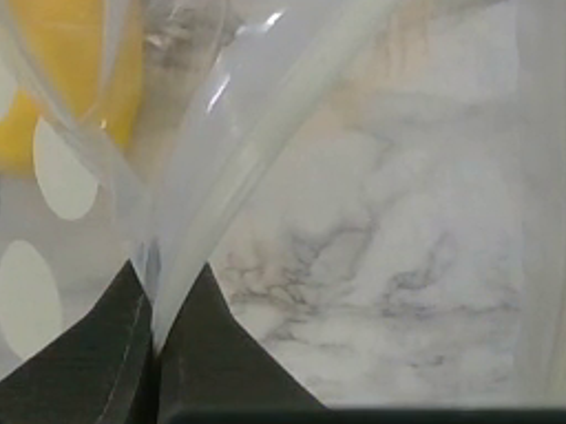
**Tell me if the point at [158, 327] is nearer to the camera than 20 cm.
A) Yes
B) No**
A) Yes

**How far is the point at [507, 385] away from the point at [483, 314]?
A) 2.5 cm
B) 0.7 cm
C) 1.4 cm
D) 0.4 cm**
A) 2.5 cm

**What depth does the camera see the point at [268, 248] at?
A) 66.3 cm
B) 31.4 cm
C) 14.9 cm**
B) 31.4 cm

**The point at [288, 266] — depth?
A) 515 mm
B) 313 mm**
B) 313 mm

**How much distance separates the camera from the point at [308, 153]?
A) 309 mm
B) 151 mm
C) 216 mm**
A) 309 mm

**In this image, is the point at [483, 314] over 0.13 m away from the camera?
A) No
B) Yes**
B) Yes

